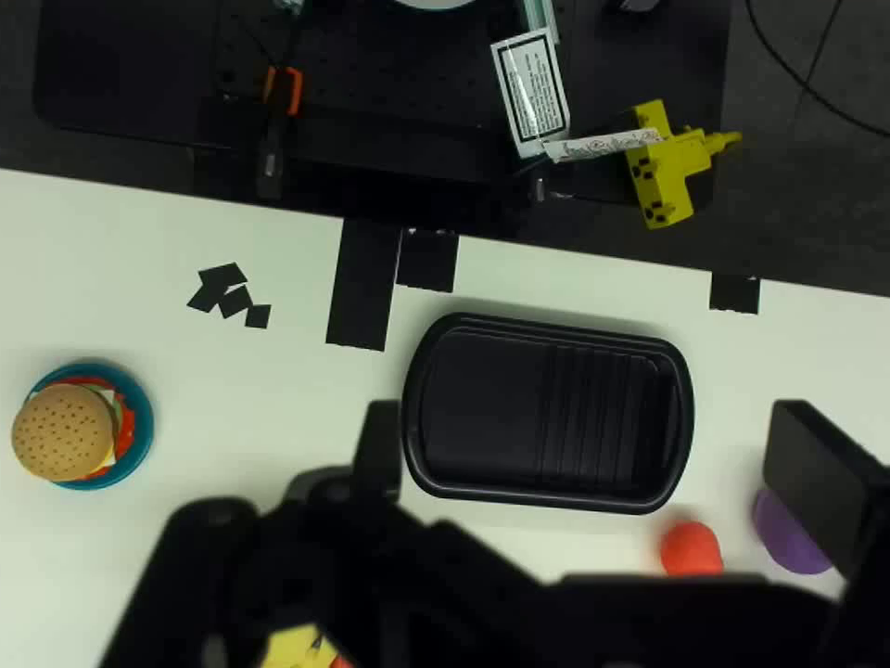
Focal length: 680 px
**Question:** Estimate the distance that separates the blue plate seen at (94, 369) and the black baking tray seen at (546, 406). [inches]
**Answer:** The distance separating the blue plate seen at (94, 369) and the black baking tray seen at (546, 406) is roughly 14.8 in.

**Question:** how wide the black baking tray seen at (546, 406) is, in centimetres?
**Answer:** The black baking tray seen at (546, 406) is roughly 15.3 cm across.

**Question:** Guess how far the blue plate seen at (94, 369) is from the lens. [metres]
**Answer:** Looking through the camera, the blue plate seen at (94, 369) is about 0.540 m away.

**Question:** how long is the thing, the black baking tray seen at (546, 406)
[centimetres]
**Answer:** Measured end to end, the black baking tray seen at (546, 406) is approximately 25.5 cm.

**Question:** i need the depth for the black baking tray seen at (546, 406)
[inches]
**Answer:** The camera sees the black baking tray seen at (546, 406) at a depth of 23.7 in.

